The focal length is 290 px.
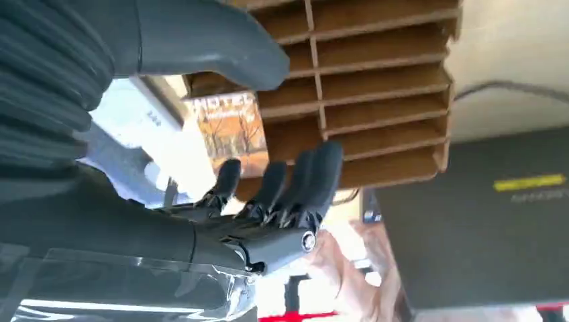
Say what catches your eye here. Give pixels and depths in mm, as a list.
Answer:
- organizer (382, 81): 231 mm
- card (224, 127): 241 mm

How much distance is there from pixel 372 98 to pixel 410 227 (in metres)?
0.158

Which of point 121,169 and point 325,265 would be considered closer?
point 325,265

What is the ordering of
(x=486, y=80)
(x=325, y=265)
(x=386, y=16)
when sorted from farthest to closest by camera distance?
(x=325, y=265)
(x=486, y=80)
(x=386, y=16)

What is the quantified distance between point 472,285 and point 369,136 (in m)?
0.163

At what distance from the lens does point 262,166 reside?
0.857 ft

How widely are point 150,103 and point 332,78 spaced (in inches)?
7.64

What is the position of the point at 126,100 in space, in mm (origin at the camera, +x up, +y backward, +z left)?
(66, -303, 167)

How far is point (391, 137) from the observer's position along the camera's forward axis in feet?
0.833

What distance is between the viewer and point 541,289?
246mm

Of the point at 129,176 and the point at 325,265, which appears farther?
the point at 129,176

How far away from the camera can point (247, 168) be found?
0.262m

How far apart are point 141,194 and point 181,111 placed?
1740mm

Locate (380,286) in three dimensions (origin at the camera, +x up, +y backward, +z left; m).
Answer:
(-0.345, -0.807, -0.264)

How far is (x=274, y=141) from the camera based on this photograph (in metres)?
0.277

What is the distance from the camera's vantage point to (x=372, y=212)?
1.940ft

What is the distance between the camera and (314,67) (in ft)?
0.709

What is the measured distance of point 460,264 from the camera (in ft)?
0.906
